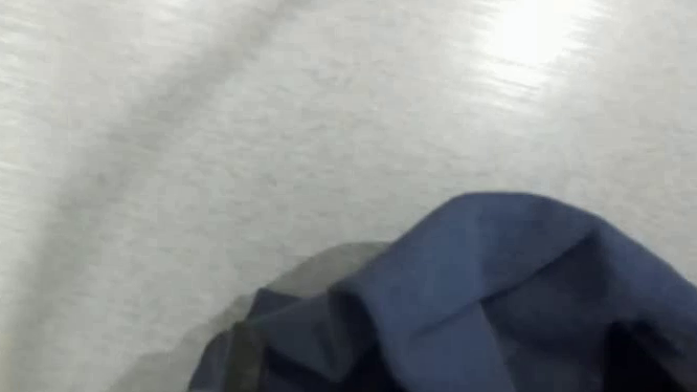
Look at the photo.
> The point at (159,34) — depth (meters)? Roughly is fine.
0.20 m.
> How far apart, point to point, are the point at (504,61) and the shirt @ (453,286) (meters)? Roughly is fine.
0.08 m.
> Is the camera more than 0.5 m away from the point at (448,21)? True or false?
False.
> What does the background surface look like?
Light grey, speckled and shiny
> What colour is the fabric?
The fabric is dark blue.
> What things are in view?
Crumpled fabric on a pale surface
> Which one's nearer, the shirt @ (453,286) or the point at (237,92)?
The shirt @ (453,286).
